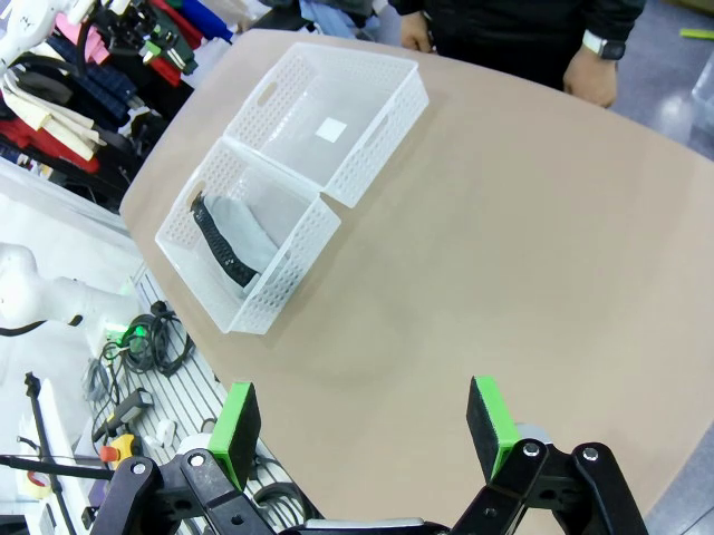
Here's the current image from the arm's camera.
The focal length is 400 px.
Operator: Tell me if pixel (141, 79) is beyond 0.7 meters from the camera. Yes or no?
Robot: yes
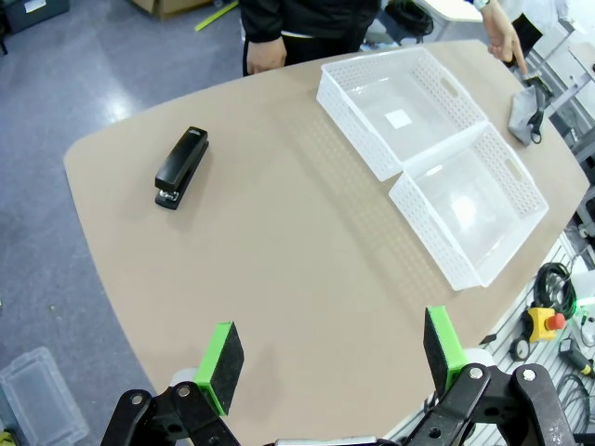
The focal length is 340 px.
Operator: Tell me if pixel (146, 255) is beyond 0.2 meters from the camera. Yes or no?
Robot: yes
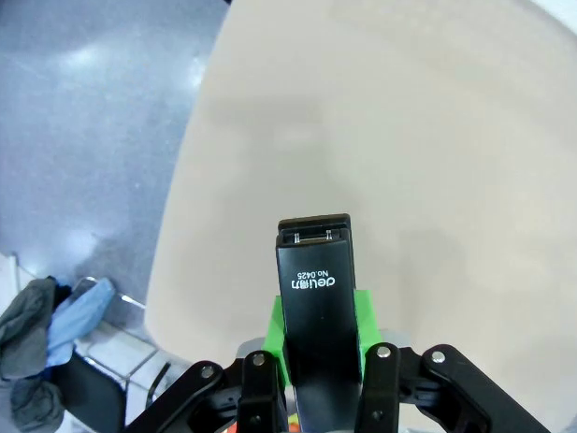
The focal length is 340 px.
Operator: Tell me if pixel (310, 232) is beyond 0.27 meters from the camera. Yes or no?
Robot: no
